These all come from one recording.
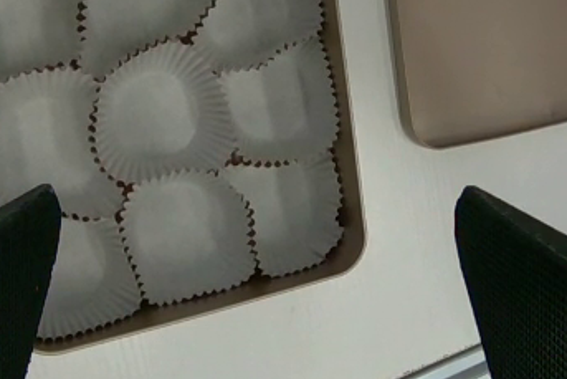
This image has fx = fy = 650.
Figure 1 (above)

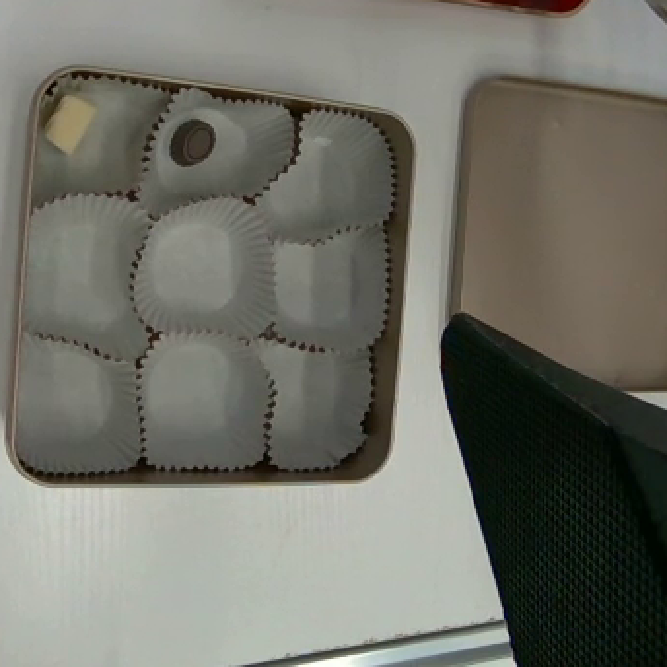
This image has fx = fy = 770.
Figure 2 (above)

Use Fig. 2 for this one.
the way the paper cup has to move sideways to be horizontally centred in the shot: right.
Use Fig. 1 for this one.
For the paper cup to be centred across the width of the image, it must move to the right.
